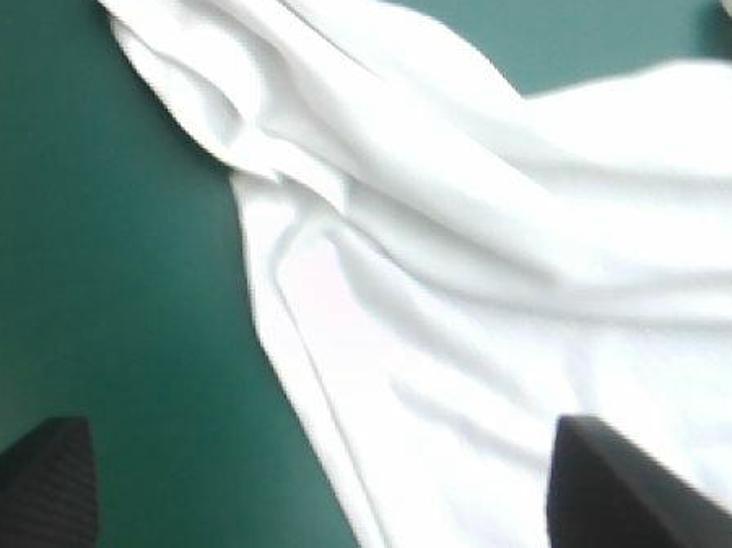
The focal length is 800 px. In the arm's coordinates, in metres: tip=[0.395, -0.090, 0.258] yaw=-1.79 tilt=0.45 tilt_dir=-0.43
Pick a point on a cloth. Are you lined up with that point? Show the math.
Cloth: at (483, 260)
Spot straight below the gripper: (280, 387)
Offset right in the image ≈ 0.077 m
Offset up in the image ≈ 0.044 m
Image right, in the arm's axes = (cos(yaw), sin(yaw)) = (cos(-1.79), sin(-1.79)) = (-0.217, -0.976)
Image up, in the arm's axes = (-sin(yaw), cos(yaw)) = (0.976, -0.217)
Move = offset right × image right + offset up × image up = 0.077 × (-0.217, -0.976) + 0.044 × (0.976, -0.217) = (0.026, -0.085) m
Goal = tip + move = (0.395, -0.090) + (0.026, -0.085) = (0.421, -0.175) m
Distance to move = √(0.026² + (-0.085)²) = 0.089 m
Lined up (within 0.02 m)? 0.089 ≥ 0.02, so no
